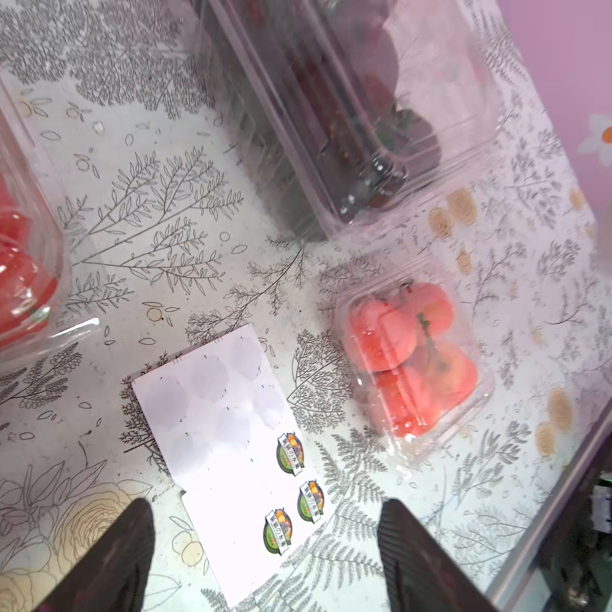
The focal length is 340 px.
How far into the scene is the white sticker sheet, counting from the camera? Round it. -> 0.18 m.
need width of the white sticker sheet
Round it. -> 0.07 m.
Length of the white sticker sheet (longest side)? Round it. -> 0.12 m.
